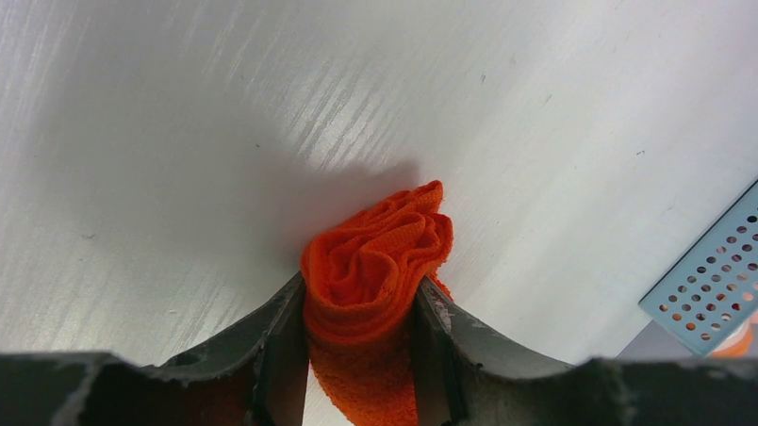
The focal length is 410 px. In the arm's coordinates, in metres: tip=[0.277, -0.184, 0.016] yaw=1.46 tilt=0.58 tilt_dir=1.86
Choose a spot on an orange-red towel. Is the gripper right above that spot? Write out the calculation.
Orange-red towel: at (368, 259)
Going straight down, the gripper lands at: (345, 261)
Offset right in the picture: about -0.005 m (measured parallel to the ground, though from here the point appears right of the landing spot)
Offset up in the picture: about 0.023 m
Picture right, in the arm's axes = (cos(yaw), sin(yaw)) = (cos(1.46), sin(1.46)) = (0.111, 0.994)
Picture up, in the arm's axes = (-sin(yaw), cos(yaw)) = (-0.994, 0.111)
Move = offset right * picture right + offset up * picture up = -0.005 * (0.111, 0.994) + 0.023 * (-0.994, 0.111) = (-0.023, -0.002) m
New position = tip + move = (0.277, -0.184) + (-0.023, -0.002) = (0.254, -0.186) m
Length of the move = sqrt((-0.023)^2 + (-0.002)^2) = 0.023 m
Lined up (within 0.02 m)? 0.023 >= 0.02, so no
